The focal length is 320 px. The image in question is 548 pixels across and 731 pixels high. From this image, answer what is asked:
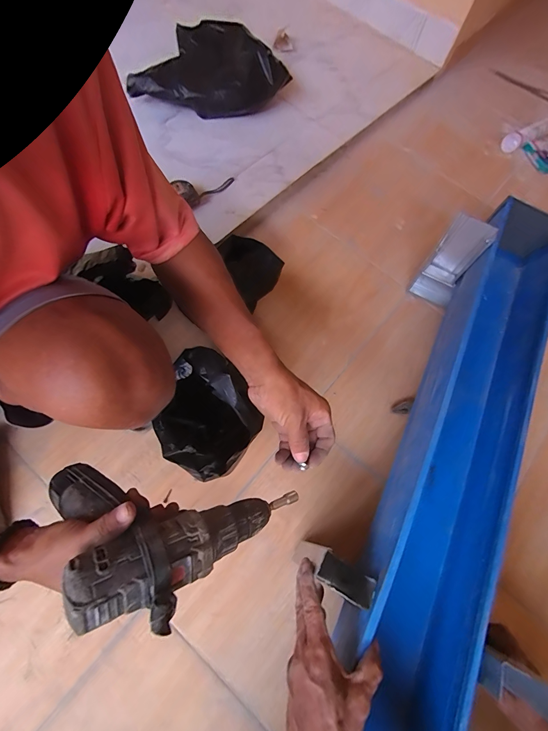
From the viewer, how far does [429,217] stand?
31.87 inches

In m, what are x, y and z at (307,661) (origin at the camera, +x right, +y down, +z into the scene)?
(0.035, 0.309, 0.337)

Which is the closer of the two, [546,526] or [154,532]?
[154,532]

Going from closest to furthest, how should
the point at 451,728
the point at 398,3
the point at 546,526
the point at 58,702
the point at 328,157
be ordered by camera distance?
1. the point at 451,728
2. the point at 58,702
3. the point at 546,526
4. the point at 328,157
5. the point at 398,3

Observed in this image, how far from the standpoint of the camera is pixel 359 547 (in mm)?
535

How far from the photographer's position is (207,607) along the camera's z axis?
0.506 metres

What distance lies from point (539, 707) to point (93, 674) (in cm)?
56.7

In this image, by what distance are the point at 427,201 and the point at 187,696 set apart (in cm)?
111.2

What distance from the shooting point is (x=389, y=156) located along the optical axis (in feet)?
2.868

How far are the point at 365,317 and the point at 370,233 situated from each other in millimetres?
233

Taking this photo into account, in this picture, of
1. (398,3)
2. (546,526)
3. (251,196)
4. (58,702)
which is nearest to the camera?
(58,702)

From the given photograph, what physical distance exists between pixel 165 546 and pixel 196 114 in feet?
3.173

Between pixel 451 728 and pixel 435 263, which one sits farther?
pixel 435 263

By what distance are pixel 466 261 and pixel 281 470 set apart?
550 millimetres

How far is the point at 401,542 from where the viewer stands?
0.399 m

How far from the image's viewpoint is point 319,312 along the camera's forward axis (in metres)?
0.727

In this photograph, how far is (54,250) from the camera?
27.2 cm

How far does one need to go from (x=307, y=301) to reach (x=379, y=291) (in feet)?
0.551

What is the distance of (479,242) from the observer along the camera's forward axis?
601 mm

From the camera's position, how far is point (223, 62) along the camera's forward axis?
2.587ft

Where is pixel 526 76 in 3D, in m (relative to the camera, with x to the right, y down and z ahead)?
(0.788, -0.904, 1.007)

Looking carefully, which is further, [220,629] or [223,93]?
[223,93]

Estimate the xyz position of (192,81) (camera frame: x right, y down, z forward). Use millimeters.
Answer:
(-195, -680, 772)
